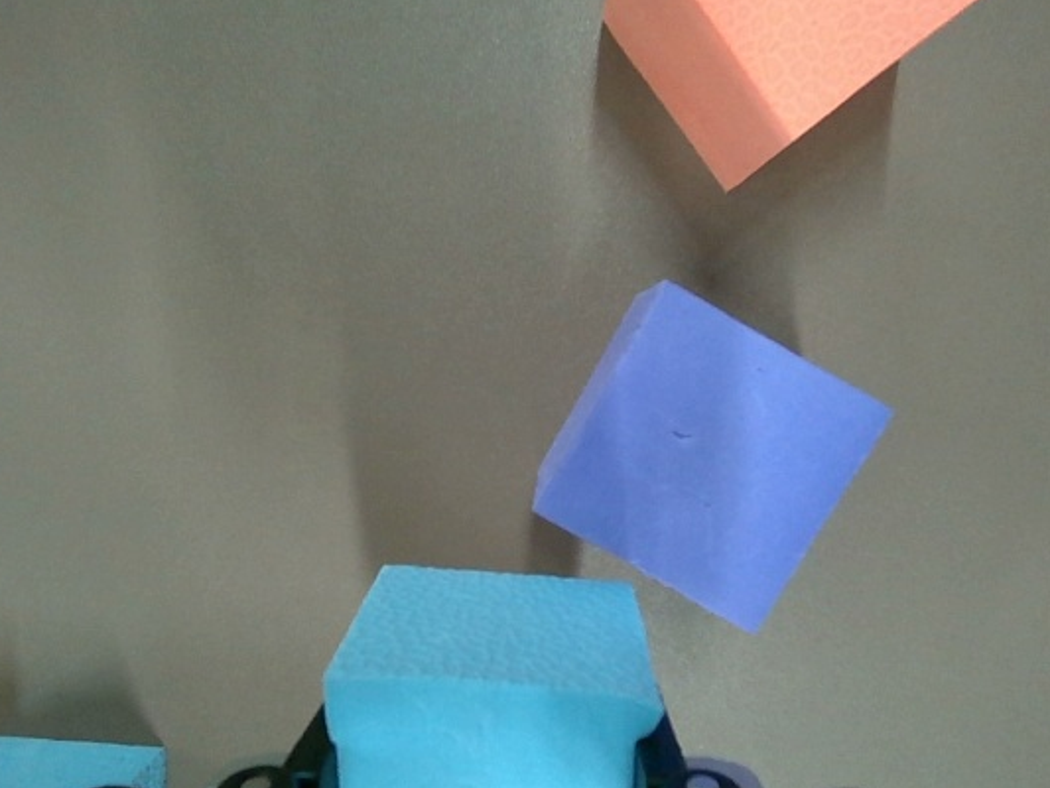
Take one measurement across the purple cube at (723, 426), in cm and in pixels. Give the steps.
True span ≈ 5.9 cm
Edge pixels: (641, 570), (772, 341)
Apparent span = √((772 − 641)² + (570 − 341)²) = 264 px
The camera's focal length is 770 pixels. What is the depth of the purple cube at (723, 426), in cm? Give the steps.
Distance from the camera = focal length × true span / apparent span = 770 × 5.9 / 264 = 17.2 cm
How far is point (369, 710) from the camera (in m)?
0.13
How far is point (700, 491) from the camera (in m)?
0.17
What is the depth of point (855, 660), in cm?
24.2
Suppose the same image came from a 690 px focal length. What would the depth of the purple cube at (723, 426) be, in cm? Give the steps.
Distance from the camera = focal length × true span / apparent span = 690 × 5.9 / 264 = 15.4 cm
